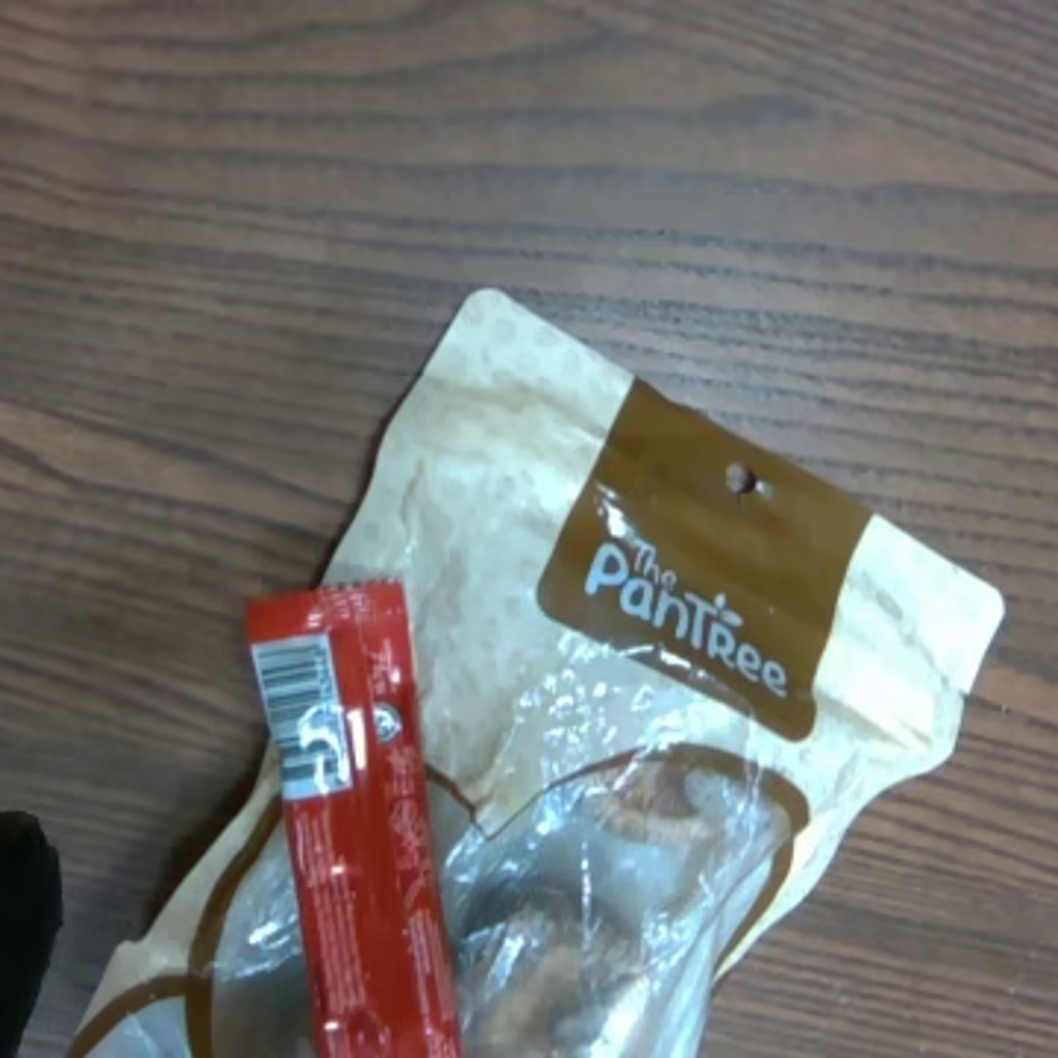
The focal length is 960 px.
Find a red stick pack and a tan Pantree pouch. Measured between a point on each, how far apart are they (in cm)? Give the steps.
Red stick pack: pixel (330, 636), depth ≈ 19.9 cm
Tan Pantree pouch: pixel (703, 642), depth ≈ 20.7 cm
Offset in the image plane ≈ 7.9 cm
Depth offset = 20.7 - 19.9 = 0.8 cm
Total distance = sqrt(offset in the image plane^2 + depth offset^2) = sqrt(7.9^2 + 0.8^2) = 7.9 cm
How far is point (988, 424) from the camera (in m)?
0.243
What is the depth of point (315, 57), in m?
0.217
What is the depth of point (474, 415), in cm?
21.1
